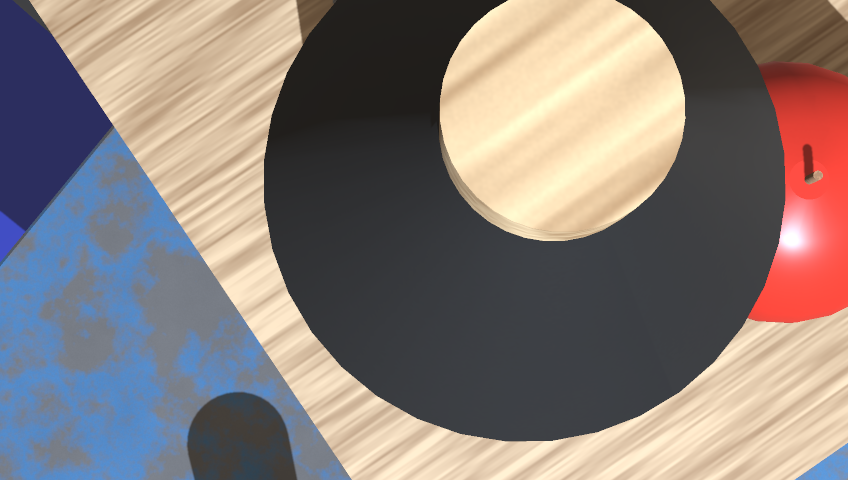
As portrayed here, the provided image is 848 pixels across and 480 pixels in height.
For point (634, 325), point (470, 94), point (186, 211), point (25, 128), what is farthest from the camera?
point (25, 128)

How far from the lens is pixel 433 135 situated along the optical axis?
0.23 meters

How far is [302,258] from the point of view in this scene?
10.81 inches

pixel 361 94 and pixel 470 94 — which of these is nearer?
pixel 470 94

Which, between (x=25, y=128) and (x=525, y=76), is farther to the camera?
(x=25, y=128)

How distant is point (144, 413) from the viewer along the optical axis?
945mm

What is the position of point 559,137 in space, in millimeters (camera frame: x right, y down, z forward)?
(16, -12, 206)

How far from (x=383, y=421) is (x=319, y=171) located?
10.12 inches

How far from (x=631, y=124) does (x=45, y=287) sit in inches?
30.80

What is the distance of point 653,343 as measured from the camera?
26.3 centimetres

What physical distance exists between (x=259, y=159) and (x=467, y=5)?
27.6 centimetres

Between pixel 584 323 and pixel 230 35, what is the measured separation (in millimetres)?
295

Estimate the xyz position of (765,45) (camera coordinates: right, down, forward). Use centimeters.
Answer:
(10.5, -6.0, 52.1)

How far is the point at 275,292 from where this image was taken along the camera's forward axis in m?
0.52

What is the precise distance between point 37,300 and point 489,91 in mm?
778

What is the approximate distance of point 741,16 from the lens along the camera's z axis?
20.54 inches

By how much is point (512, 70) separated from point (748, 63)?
3.43 inches

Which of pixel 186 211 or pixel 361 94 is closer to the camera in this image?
pixel 361 94

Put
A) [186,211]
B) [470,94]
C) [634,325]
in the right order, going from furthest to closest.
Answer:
[186,211]
[634,325]
[470,94]

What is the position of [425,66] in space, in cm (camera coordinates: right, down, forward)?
(0.0, -2.5, 24.0)

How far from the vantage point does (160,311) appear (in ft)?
3.11

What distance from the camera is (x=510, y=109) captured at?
0.21 metres

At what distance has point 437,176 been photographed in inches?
9.11
